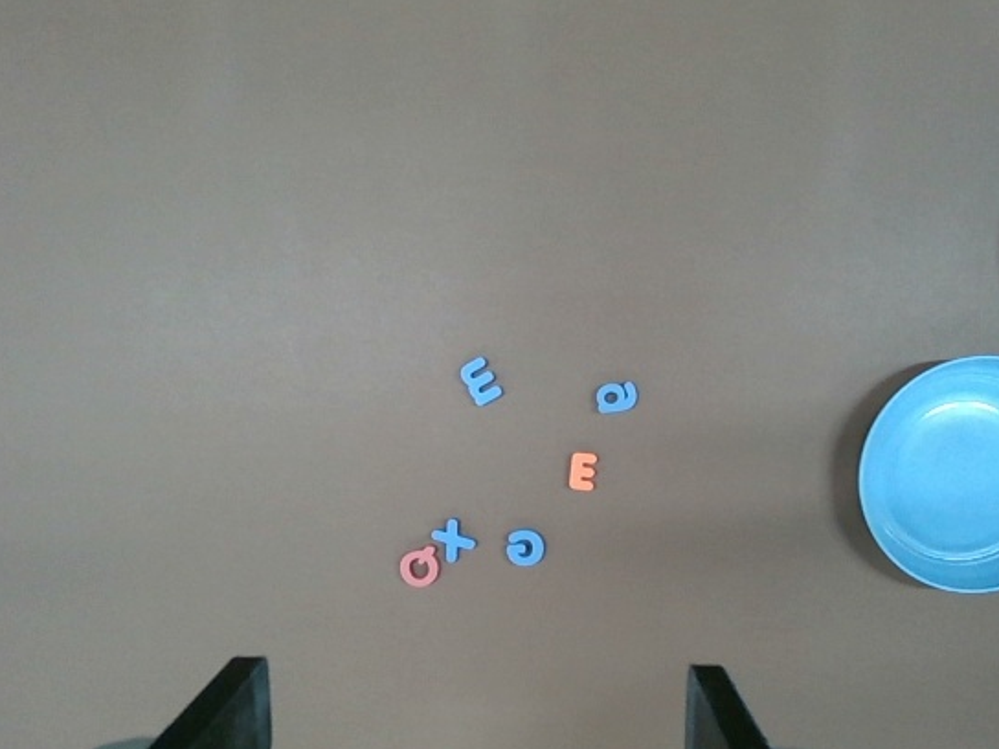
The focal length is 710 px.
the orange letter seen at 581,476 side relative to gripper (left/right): right
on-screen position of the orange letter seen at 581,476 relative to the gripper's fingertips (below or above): above
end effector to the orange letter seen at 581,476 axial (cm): 44.0
